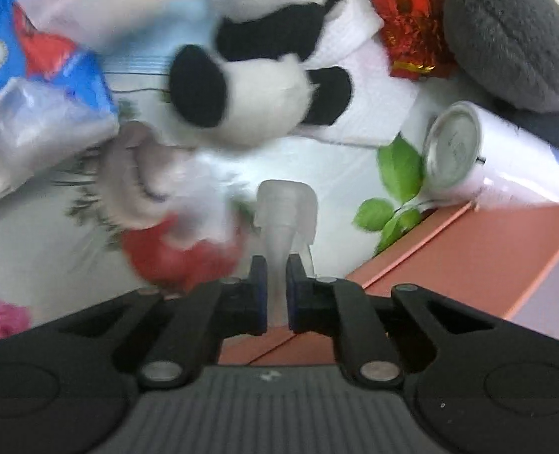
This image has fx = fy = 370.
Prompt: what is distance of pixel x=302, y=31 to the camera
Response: 141 mm.

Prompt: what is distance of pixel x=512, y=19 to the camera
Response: 145 mm.

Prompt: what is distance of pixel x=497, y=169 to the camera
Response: 184 mm.

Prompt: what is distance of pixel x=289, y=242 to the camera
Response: 150 mm.

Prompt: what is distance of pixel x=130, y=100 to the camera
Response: 185 mm.

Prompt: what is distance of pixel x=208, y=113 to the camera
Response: 141 mm.

